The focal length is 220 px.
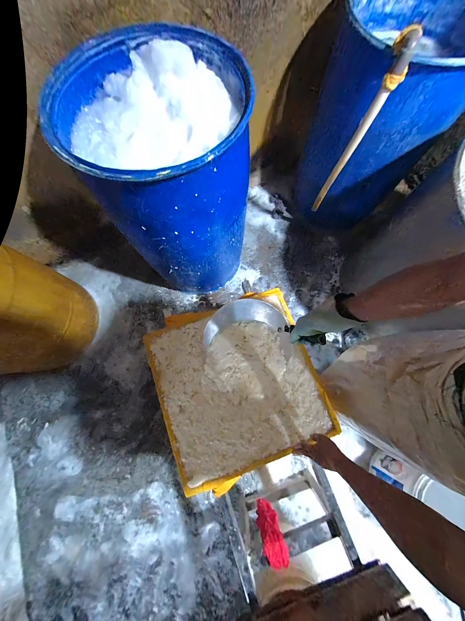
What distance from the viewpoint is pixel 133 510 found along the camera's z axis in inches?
46.36

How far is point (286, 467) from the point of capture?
122.3cm

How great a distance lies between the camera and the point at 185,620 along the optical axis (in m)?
1.058

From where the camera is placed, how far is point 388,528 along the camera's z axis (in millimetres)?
381

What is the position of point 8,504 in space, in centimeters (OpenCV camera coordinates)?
(-128.0, 110.4, 123.5)

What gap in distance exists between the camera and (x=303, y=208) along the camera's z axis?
153.4 cm

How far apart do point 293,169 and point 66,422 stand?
6.937 feet

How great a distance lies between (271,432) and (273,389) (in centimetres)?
13.7

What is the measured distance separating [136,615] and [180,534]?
1.276ft

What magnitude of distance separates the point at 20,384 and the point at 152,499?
1041 millimetres

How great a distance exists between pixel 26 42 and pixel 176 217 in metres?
0.609

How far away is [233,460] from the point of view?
715 millimetres

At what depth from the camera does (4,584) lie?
1.150m

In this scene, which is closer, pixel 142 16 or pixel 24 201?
pixel 142 16

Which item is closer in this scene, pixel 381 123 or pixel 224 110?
pixel 224 110

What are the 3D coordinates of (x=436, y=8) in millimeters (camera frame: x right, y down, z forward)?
(811, -1200, 860)

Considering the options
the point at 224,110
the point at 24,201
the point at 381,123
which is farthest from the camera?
the point at 24,201

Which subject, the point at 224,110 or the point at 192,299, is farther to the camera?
the point at 192,299

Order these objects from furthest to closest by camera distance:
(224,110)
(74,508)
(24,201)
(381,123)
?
(74,508) > (24,201) > (381,123) > (224,110)

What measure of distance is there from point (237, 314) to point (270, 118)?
3.854ft

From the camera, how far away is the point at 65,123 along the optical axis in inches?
25.29

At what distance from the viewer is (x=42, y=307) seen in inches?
40.03

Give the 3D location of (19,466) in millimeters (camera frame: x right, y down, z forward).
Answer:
(-1194, 874, 1213)
